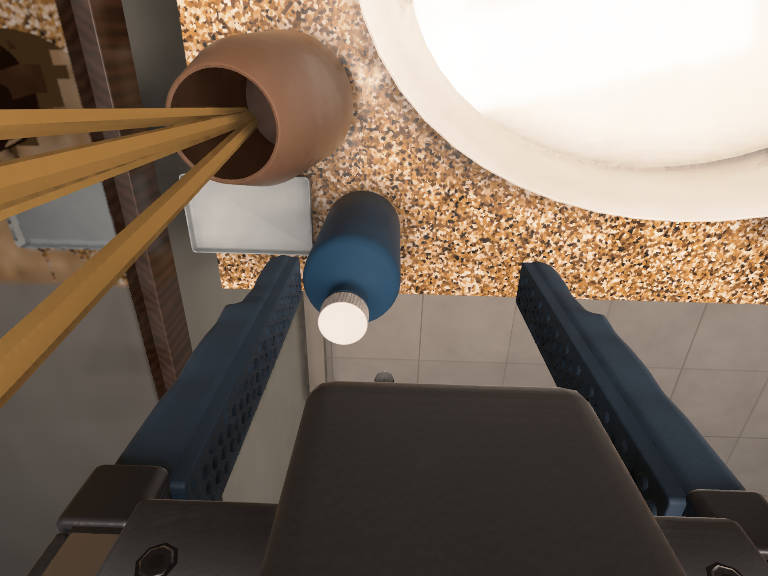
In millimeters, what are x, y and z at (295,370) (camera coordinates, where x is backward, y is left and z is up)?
(-1506, 295, -275)

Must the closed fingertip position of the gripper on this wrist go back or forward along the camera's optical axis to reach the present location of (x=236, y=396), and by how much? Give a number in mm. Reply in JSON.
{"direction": "back", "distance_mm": 68}

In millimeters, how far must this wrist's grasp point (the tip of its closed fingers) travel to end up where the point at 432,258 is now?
371

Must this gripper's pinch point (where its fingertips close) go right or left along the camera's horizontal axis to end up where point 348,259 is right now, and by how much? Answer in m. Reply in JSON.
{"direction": "left", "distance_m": 0.037}

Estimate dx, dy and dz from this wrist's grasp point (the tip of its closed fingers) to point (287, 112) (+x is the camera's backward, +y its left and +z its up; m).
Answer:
(-0.101, 0.067, 0.101)

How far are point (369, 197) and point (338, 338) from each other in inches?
7.75

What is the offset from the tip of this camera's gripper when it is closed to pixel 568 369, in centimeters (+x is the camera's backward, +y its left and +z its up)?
(5.1, -3.8, -2.4)

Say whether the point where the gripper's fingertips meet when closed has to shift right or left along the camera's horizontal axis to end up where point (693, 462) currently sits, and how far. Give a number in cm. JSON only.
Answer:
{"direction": "right", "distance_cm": 4.6}

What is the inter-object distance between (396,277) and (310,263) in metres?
0.072

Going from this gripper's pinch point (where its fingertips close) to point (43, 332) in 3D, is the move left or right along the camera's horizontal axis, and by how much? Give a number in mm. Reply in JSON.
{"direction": "left", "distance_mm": 74}

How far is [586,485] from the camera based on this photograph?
1.51 inches

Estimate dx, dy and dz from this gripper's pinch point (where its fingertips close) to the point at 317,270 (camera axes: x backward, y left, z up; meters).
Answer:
(-0.195, 0.063, 0.011)

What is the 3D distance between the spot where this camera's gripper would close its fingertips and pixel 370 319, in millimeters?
222

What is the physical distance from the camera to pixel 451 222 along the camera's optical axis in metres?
0.514

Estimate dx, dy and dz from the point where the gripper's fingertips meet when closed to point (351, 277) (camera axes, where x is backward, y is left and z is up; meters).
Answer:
(-0.182, 0.035, 0.005)

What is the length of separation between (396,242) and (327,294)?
0.321ft

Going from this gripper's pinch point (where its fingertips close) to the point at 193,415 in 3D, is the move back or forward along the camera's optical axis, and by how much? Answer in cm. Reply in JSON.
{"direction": "back", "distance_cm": 7.9}

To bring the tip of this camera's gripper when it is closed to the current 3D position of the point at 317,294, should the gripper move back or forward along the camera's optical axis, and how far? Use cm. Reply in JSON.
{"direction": "forward", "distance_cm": 19.9}

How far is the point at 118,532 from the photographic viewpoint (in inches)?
2.59

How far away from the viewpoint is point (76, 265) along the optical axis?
0.378 meters
